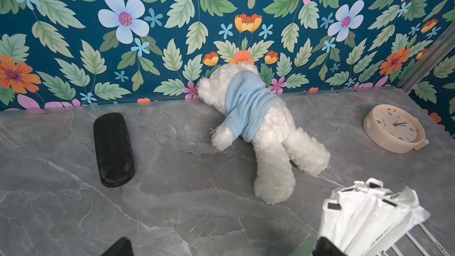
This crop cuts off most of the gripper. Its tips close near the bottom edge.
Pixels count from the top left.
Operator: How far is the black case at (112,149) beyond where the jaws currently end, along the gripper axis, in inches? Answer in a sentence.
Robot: Depth-wise, along the approach, the black case at (112,149) lies in front of the fingers by 10.3 in.
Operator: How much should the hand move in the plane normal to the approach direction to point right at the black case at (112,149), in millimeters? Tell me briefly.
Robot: Go 214 mm left and 106 mm down.
